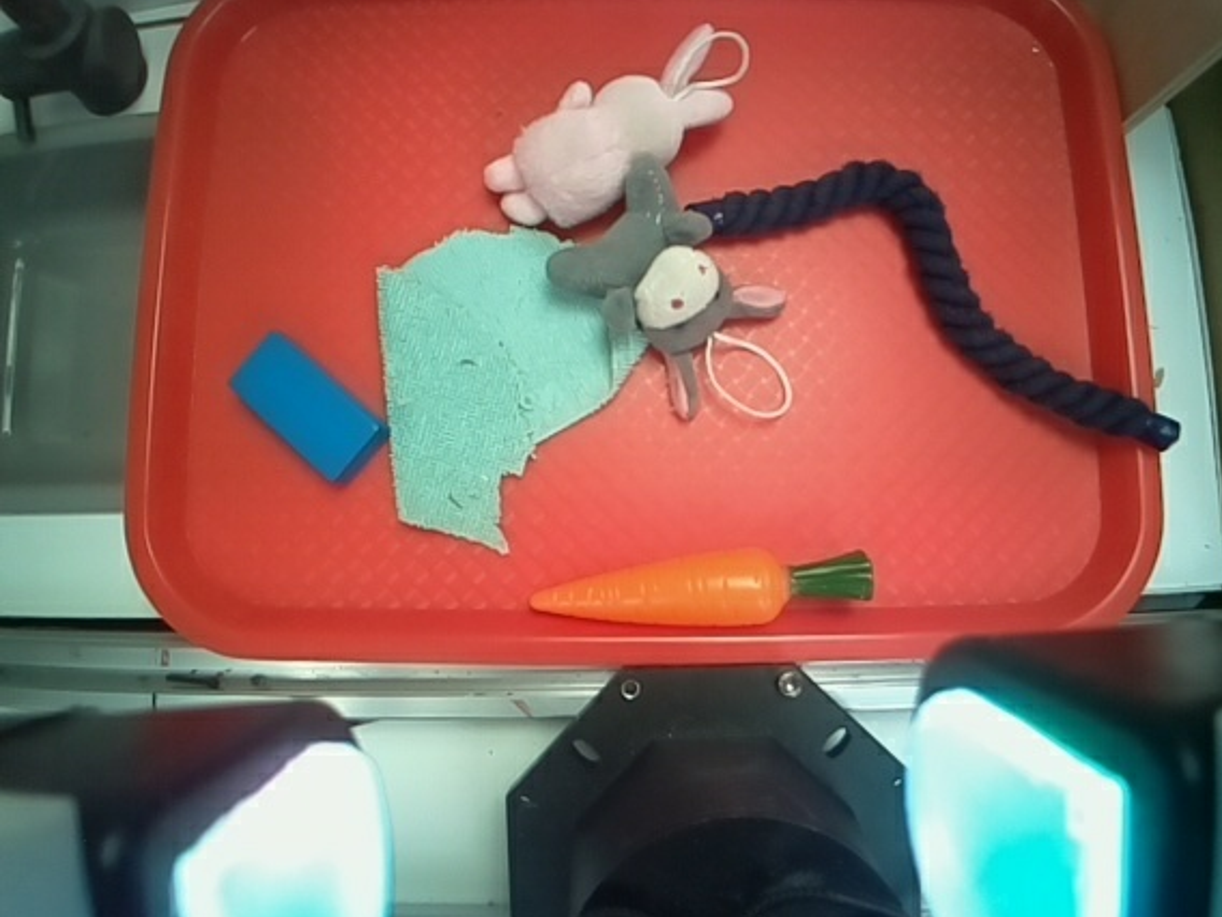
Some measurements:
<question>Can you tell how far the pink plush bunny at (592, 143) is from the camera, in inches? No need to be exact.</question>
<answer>about 10 in</answer>
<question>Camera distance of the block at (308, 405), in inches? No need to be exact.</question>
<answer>about 10 in</answer>
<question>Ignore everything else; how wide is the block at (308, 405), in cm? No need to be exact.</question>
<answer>about 3 cm</answer>
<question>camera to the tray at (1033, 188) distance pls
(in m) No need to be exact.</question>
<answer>about 0.29 m</answer>
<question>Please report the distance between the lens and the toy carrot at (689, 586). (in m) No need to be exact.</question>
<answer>about 0.26 m</answer>
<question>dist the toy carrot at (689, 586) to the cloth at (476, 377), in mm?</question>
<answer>about 115 mm</answer>
